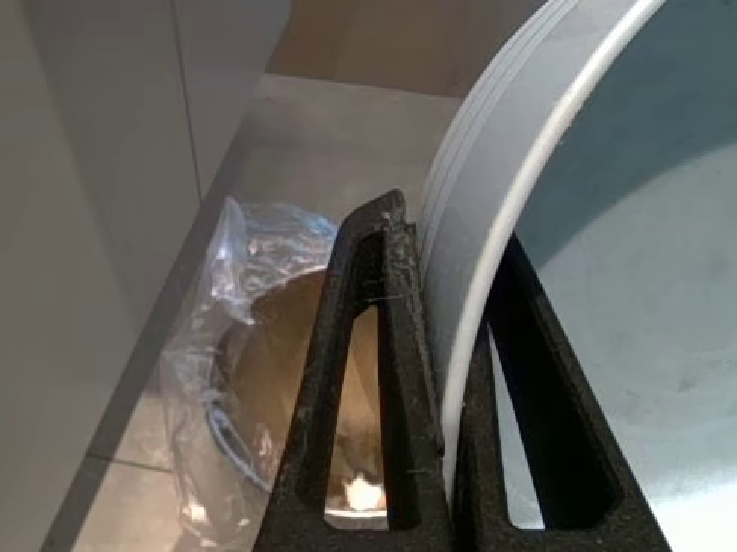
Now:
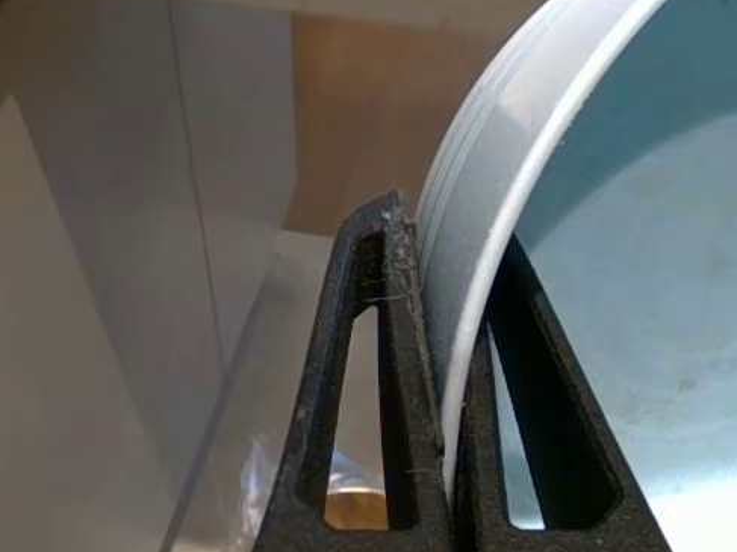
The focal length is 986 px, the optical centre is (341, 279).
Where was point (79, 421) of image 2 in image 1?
out of view
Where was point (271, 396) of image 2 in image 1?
hidden
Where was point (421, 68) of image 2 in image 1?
out of view
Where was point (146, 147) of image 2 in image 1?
out of view
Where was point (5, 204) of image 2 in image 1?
out of view
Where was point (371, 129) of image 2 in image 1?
out of view
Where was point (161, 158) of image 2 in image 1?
out of view
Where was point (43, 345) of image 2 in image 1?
out of view
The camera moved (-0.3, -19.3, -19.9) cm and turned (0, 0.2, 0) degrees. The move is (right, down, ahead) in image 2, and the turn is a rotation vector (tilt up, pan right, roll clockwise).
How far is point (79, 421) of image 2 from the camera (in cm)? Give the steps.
Match in image 1: out of view, so can't triangulate
Depth ~ 75.4 cm
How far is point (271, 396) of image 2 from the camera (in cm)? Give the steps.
Match in image 1: hidden, so can't triangulate
Depth ~ 126.2 cm
